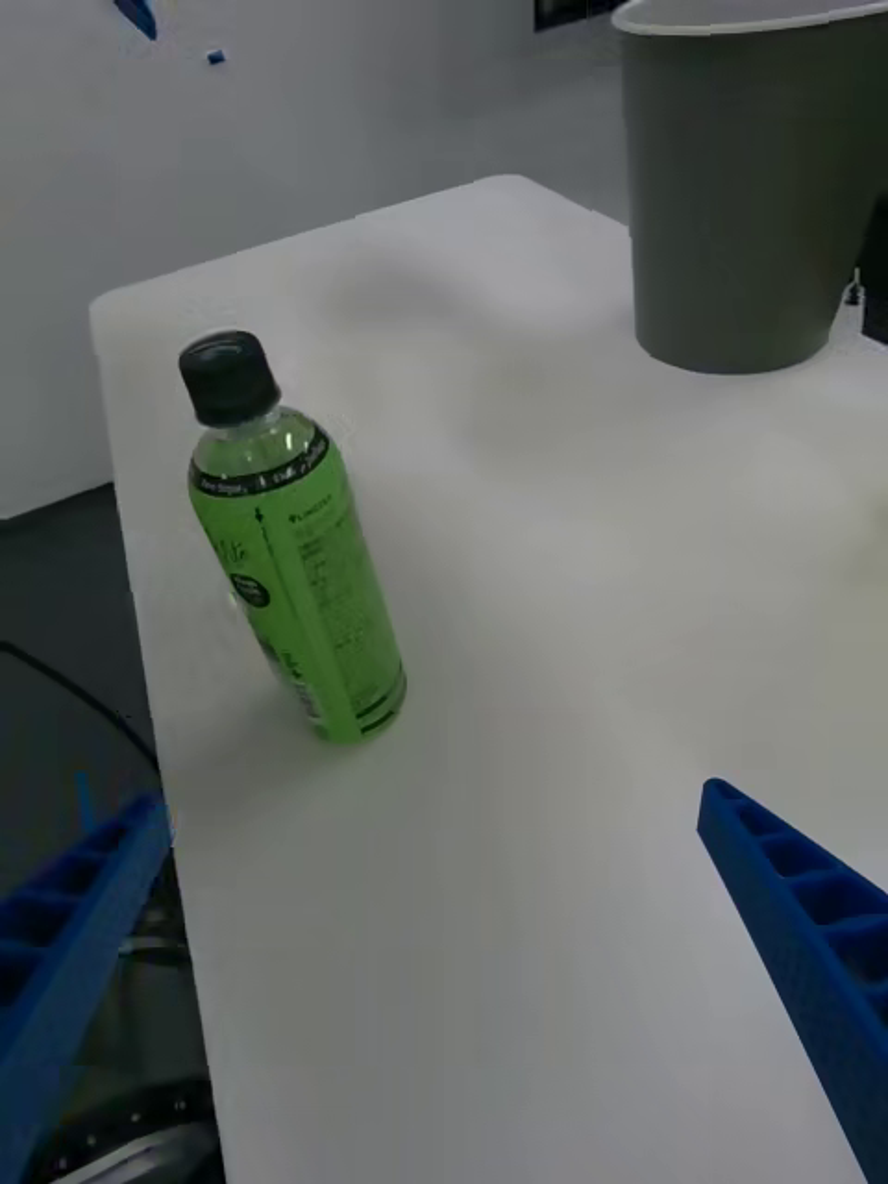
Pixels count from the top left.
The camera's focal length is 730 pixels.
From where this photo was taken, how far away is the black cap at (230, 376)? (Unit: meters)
About 0.251 meters
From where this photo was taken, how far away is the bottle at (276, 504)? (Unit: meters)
About 0.271 meters
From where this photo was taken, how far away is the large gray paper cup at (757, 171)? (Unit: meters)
About 0.457 meters
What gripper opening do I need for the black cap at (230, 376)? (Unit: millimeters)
About 29 millimeters
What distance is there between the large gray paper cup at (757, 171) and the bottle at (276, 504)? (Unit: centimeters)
About 40.0 centimeters
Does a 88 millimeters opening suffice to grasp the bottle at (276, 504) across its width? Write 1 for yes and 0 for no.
1
